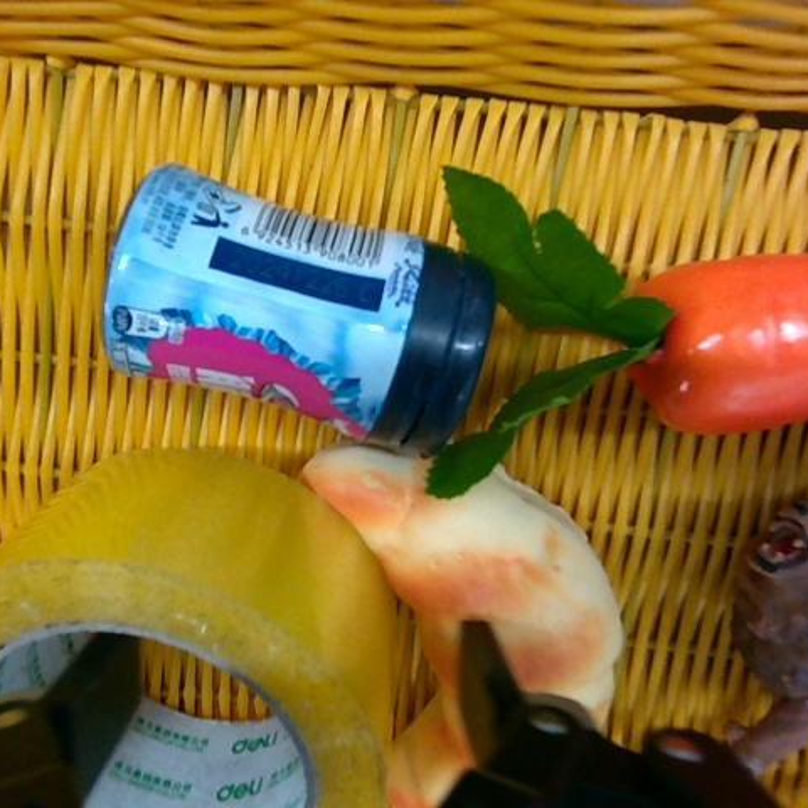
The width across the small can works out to 4.1 cm.
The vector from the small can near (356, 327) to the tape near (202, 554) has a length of 5.6 cm.
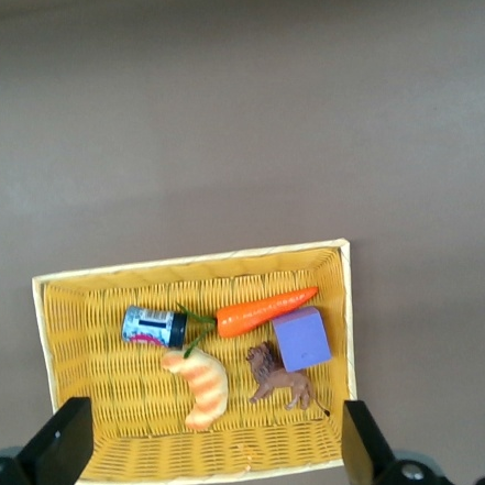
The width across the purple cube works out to 6.0 cm.
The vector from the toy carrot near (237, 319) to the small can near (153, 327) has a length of 10.6 cm.
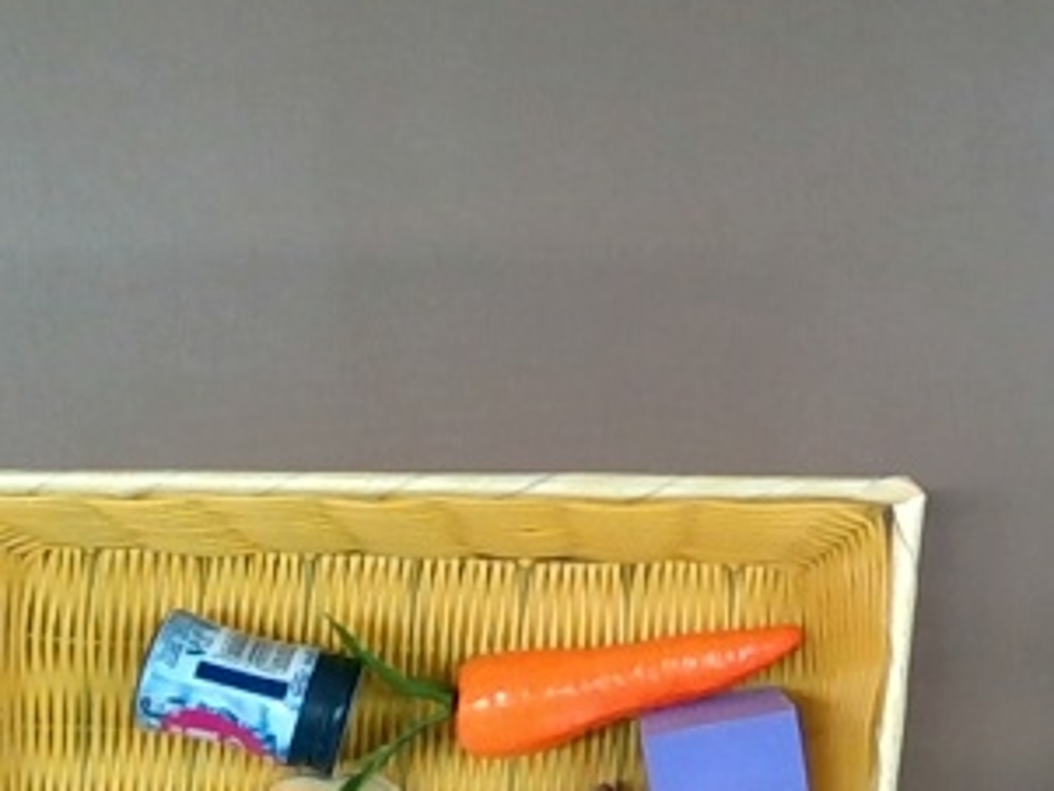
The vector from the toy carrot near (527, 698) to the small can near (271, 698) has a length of 9.7 cm.
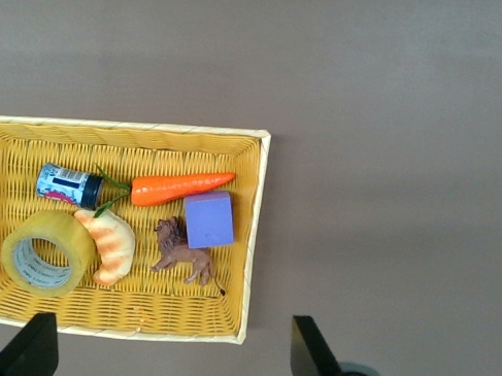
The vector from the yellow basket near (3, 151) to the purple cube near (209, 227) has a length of 30.4 cm.
